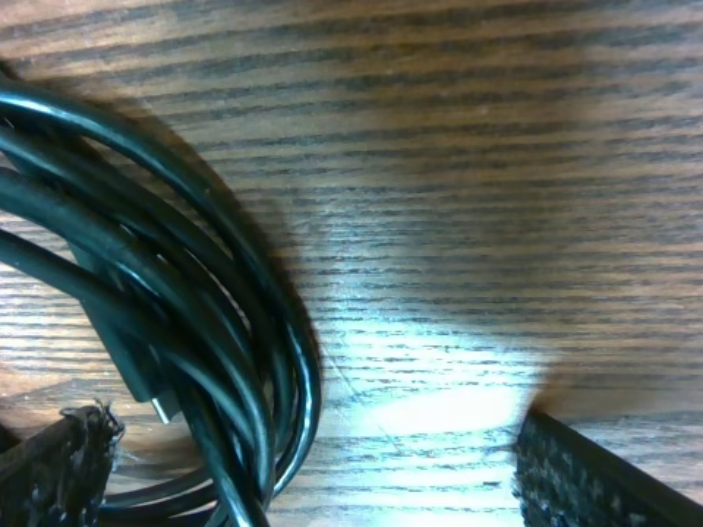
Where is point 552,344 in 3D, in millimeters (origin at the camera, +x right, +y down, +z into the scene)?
(36, 15, 87)

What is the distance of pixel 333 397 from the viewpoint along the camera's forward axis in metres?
0.101

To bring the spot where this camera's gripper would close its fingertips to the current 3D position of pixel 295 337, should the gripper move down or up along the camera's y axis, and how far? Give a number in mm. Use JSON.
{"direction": "up", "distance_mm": 20}

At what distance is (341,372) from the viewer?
0.320ft

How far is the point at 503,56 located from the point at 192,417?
78 millimetres

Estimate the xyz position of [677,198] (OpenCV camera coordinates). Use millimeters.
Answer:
(48, -10, 73)

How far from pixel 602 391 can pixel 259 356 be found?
0.212 ft

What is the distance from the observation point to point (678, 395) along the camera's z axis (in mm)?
89

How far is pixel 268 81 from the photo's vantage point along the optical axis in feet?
0.239

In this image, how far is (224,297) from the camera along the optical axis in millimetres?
86

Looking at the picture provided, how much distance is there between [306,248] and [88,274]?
0.124 ft

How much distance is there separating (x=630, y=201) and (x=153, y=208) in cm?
7.6

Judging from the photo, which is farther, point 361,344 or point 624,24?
point 361,344

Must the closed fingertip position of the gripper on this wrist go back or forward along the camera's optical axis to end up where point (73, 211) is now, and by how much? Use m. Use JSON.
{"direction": "back", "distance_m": 0.021}

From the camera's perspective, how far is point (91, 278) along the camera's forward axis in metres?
0.078

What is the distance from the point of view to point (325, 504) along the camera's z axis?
0.386 feet

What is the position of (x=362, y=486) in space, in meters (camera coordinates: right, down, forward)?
(0.002, 0.053, 0.113)

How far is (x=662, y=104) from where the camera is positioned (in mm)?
67

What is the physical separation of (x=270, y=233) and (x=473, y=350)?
4.4cm

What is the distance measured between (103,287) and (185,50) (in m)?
0.041

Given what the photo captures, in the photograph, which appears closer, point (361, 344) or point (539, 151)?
point (539, 151)

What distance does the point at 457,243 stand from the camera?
0.266ft

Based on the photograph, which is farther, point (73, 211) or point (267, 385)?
point (267, 385)

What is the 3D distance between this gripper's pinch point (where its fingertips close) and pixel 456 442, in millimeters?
29

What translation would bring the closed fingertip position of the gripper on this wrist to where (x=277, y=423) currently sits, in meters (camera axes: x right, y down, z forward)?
(-0.009, -0.002, 0.002)
